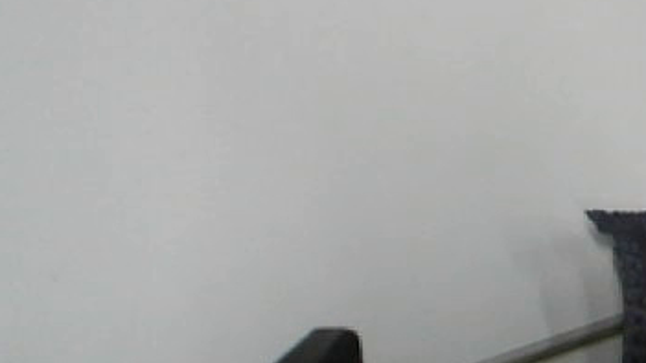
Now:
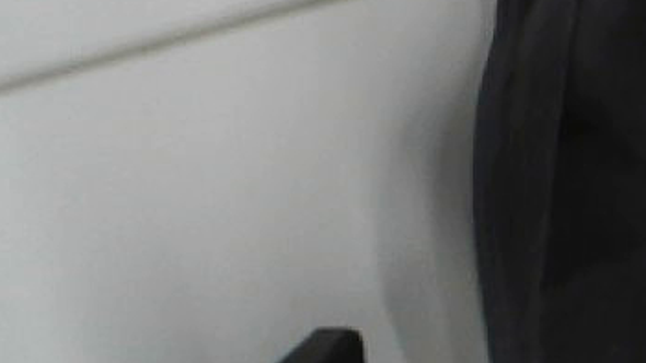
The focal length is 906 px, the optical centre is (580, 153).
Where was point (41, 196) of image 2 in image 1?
out of view
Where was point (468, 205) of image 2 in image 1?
out of view
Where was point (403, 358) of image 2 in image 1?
out of view
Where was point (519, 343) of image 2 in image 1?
out of view
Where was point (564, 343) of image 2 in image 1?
out of view
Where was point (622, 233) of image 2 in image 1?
out of view
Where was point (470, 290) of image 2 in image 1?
out of view
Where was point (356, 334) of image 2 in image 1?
on the gripper
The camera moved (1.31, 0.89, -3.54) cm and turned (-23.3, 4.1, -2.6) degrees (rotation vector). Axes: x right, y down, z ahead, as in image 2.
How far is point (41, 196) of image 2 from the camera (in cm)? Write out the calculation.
In image 1: out of view, so can't triangulate
Depth ≈ 19.0 cm
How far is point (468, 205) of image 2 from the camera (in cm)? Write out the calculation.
In image 1: out of view, so can't triangulate
Depth ≈ 20.1 cm
